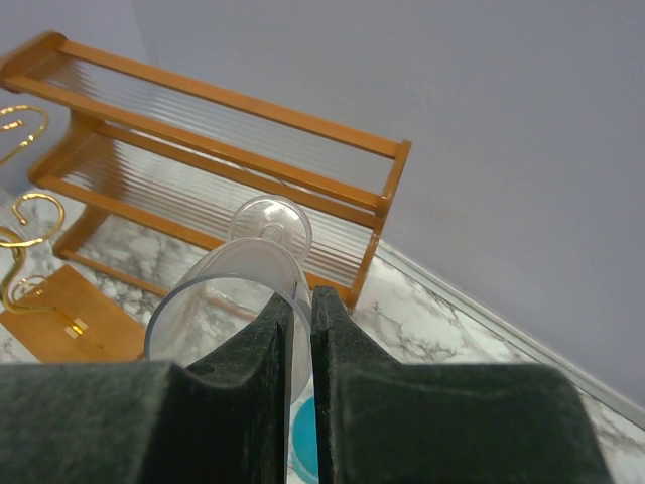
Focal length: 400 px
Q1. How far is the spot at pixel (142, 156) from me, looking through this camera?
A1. 29.4 in.

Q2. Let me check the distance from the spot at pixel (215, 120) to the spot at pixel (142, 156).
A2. 13.4 in.

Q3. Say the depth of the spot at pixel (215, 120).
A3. 18.9 in.

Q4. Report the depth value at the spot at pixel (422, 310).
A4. 26.3 in.

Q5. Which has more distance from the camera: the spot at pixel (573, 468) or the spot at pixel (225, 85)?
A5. The spot at pixel (225, 85).

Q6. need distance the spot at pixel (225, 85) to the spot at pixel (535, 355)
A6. 28.5 in.

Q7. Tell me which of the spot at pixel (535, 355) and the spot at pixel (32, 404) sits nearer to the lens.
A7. The spot at pixel (32, 404).

